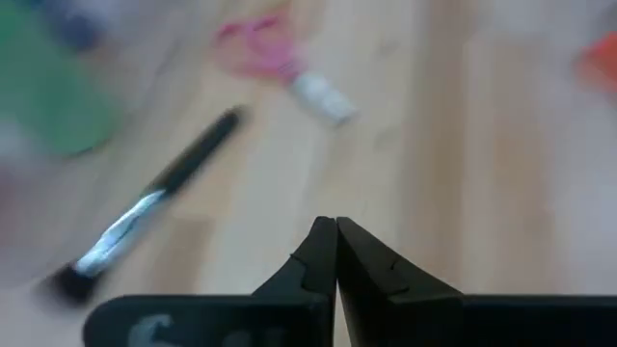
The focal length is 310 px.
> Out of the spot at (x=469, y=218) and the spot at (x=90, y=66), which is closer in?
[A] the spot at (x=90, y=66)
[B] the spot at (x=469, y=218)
B
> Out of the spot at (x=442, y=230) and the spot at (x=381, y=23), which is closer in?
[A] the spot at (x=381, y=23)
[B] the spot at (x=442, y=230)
B
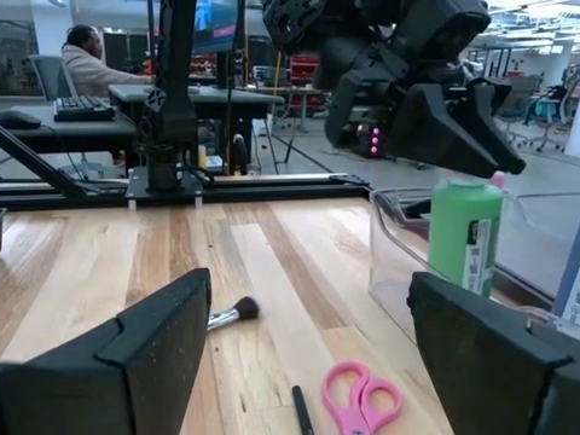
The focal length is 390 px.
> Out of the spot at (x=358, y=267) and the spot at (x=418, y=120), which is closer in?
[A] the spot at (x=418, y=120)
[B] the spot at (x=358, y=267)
A
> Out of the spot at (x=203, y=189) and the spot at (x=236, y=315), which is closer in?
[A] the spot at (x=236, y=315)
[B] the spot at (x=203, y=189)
A
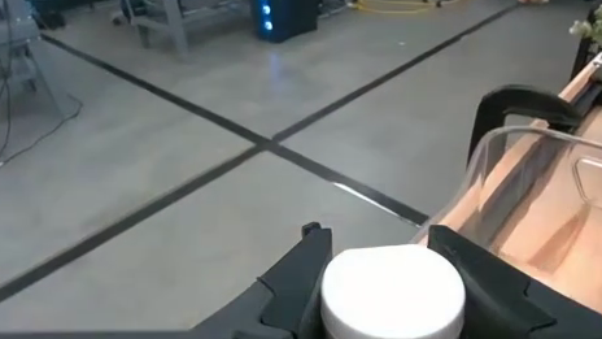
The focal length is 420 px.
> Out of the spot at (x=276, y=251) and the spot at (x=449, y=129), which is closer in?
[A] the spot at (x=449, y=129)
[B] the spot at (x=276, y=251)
B
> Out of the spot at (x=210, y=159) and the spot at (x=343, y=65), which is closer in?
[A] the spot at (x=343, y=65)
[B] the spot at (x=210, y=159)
B
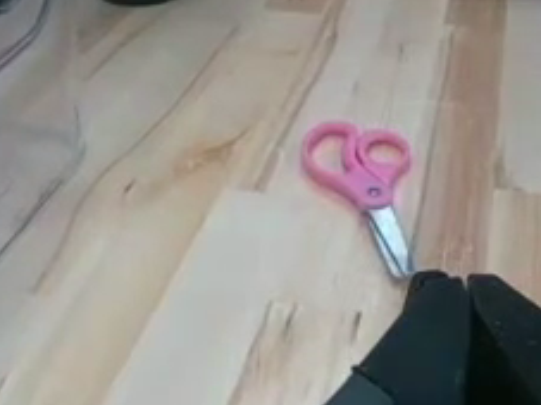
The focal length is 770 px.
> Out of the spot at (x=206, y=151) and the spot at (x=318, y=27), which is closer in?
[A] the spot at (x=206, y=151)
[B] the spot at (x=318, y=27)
A
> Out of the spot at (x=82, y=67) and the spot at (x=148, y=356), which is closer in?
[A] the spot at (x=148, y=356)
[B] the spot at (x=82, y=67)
A
